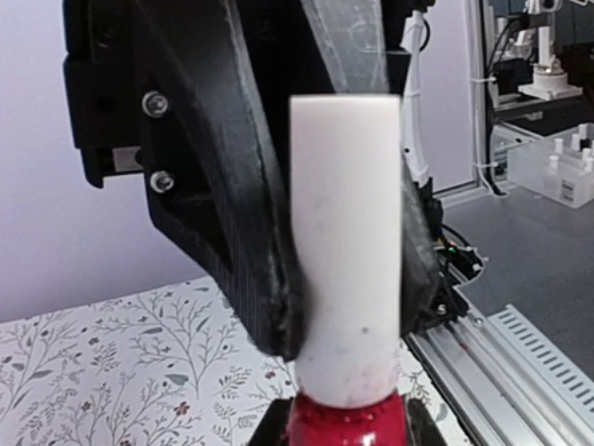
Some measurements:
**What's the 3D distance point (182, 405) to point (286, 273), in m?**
0.460 meters

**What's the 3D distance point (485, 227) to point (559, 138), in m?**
0.283 meters

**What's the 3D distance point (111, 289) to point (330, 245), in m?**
0.754 meters

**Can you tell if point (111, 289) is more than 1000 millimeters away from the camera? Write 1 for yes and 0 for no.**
0

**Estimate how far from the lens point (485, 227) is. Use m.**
0.664 meters

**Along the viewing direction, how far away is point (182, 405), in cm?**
46.2 centimeters

